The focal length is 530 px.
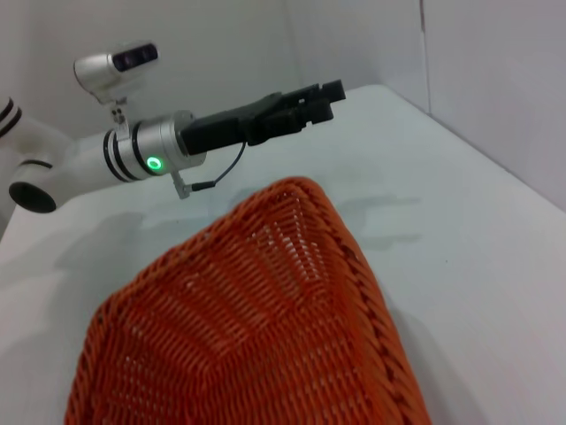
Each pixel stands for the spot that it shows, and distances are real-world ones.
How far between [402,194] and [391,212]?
40mm

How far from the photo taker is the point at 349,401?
0.370m

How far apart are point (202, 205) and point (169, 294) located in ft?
0.879

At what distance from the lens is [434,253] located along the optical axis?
19.65 inches

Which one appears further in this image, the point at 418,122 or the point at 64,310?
the point at 418,122

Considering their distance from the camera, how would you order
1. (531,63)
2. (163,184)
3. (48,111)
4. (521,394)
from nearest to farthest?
(521,394) → (531,63) → (163,184) → (48,111)

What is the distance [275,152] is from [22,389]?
0.435 meters

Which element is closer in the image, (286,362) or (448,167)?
(286,362)

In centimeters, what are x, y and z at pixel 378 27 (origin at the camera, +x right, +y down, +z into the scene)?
(13.9, -28.9, 83.5)

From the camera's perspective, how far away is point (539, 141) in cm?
52.5

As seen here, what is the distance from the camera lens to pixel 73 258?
62.9 cm

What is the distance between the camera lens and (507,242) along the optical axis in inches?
19.35

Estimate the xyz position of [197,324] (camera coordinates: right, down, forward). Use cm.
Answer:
(-7.3, 8.9, 43.2)

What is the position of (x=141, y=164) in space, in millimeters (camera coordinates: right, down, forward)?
(-138, -47, 506)

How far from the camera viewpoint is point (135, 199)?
725 mm

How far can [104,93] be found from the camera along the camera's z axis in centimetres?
49.8

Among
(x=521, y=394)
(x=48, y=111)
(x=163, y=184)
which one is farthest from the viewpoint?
(x=48, y=111)

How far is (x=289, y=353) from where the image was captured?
0.419 m

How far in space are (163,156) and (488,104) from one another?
356mm

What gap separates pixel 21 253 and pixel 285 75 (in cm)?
86.9

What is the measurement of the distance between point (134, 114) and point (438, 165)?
0.348m

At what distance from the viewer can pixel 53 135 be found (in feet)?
1.703
